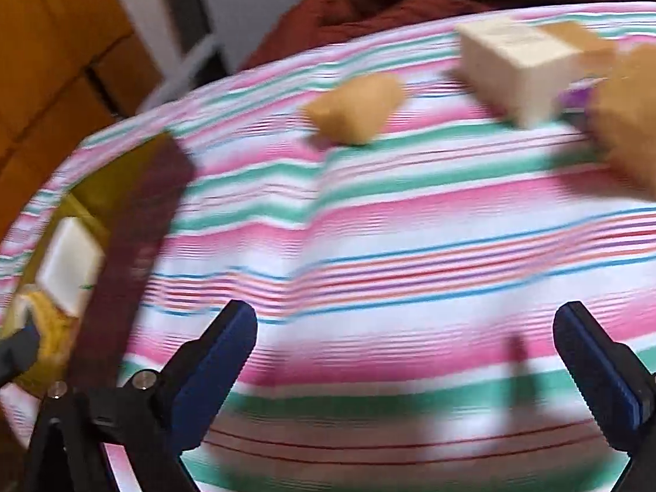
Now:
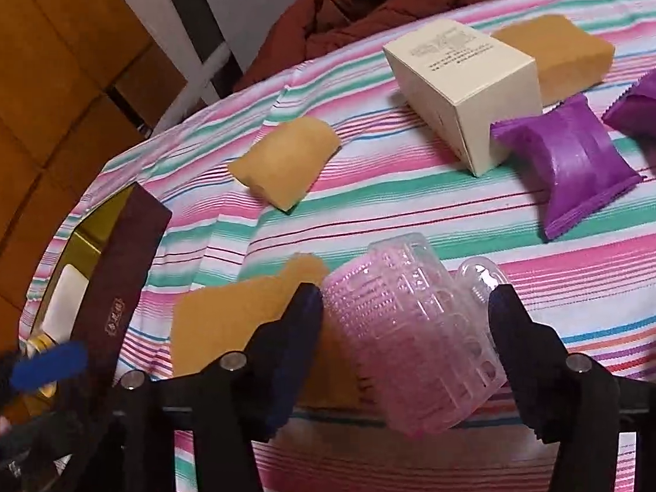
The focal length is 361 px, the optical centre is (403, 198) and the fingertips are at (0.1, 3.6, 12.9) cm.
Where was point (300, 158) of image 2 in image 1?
[378, 102]
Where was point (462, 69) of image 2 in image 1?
[529, 46]
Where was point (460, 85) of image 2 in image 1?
[533, 55]
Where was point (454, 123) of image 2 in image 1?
[517, 86]
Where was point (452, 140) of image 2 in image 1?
[507, 100]
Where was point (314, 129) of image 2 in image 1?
[389, 82]
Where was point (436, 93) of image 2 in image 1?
[507, 63]
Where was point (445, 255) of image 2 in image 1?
[530, 169]
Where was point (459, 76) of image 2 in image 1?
[529, 50]
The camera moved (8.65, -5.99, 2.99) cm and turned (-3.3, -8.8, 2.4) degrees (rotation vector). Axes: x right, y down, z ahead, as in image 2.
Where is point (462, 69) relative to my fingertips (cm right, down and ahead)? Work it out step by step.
Match in image 1: (529, 46)
Lens distortion: too large to triangulate
Estimated depth ≈ 17.1 cm
Right of the camera ≈ 2.9 cm
Down from the camera ≈ -6.5 cm
Offset = (right, down, depth) - fingertips = (2.9, -6.5, 17.1) - (0.1, 3.6, 12.9) = (2.8, -10.1, 4.2) cm
Between the fingers? no
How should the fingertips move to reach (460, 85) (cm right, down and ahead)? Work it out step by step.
Match in image 1: (533, 55)
Lens distortion: too large to triangulate
Estimated depth ≈ 16.2 cm
Right of the camera ≈ 2.7 cm
Down from the camera ≈ -5.3 cm
Offset = (right, down, depth) - fingertips = (2.7, -5.3, 16.2) - (0.1, 3.6, 12.9) = (2.6, -8.9, 3.3) cm
Between the fingers? no
